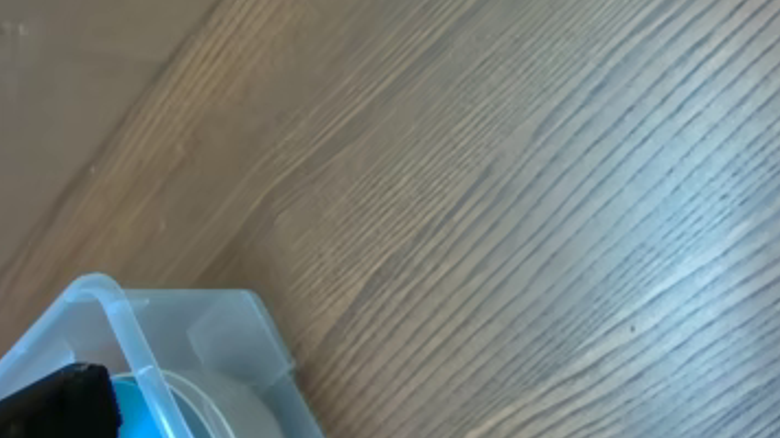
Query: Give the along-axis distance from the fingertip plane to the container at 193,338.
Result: Roughly 0.320 metres.
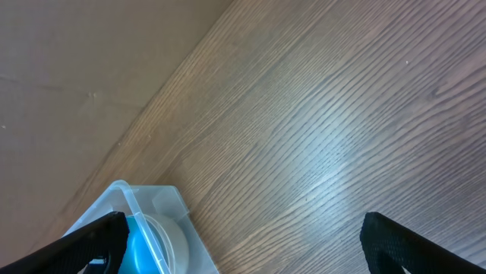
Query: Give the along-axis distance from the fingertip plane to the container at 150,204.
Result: Roughly 0.304 metres.
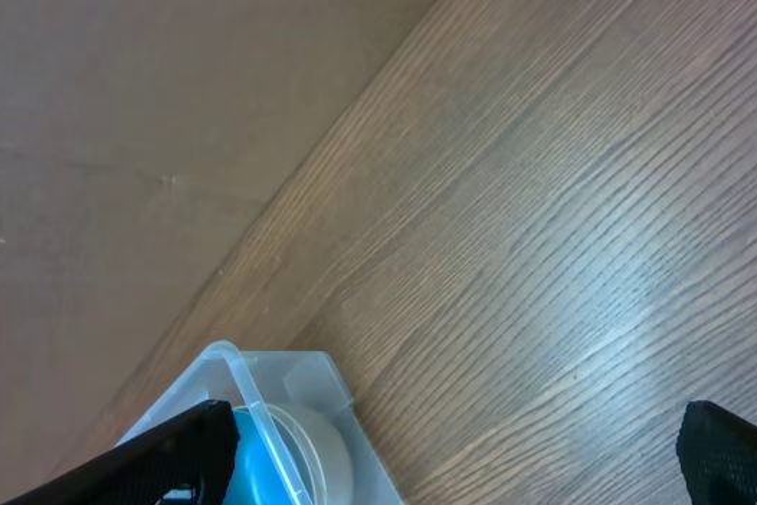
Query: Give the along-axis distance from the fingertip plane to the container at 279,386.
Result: Roughly 0.307 metres.
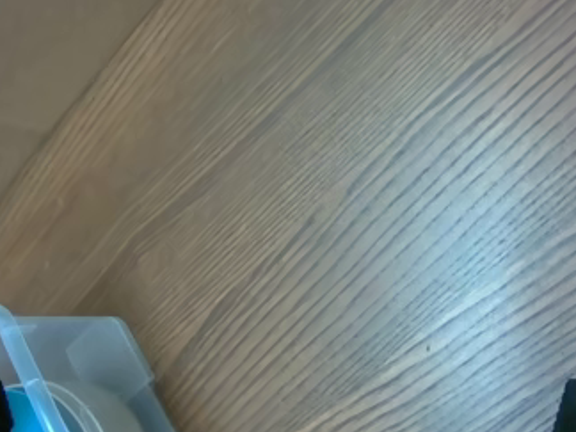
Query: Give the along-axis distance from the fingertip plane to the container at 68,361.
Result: Roughly 0.305 metres.
